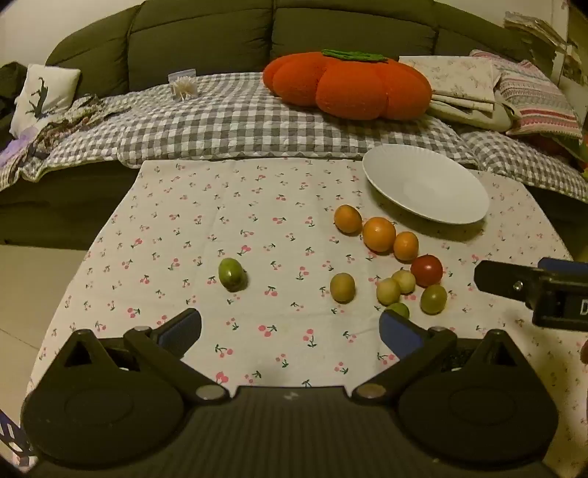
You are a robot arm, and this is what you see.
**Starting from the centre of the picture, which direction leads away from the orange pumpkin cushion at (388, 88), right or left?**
left

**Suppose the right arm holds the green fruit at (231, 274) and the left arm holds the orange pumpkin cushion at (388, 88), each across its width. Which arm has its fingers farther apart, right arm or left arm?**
left arm

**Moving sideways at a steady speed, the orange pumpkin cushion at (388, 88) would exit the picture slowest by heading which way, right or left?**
left

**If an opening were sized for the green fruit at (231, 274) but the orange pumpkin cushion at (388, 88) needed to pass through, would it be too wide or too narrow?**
too narrow

